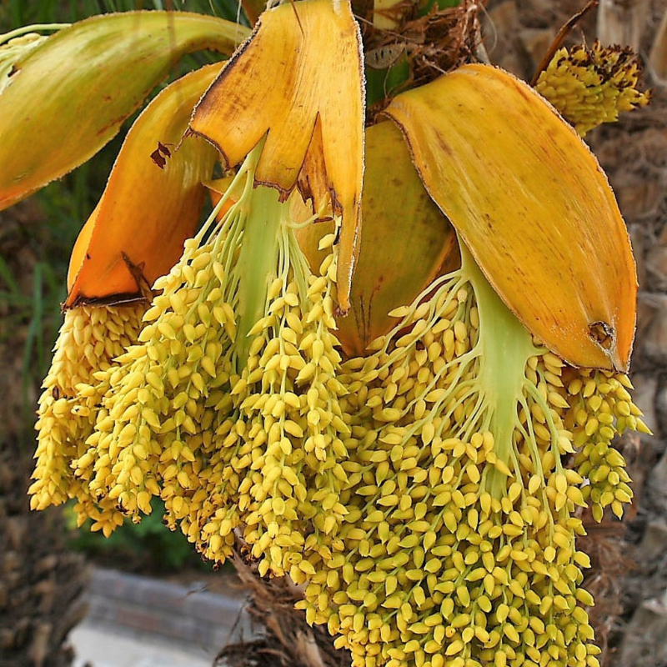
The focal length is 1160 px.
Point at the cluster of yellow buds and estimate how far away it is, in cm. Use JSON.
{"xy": [78, 406], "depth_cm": 75.5}
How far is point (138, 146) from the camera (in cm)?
78.8
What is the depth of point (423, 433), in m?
0.694
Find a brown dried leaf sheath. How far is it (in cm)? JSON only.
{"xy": [529, 208], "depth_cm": 71.2}
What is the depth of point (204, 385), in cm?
68.6
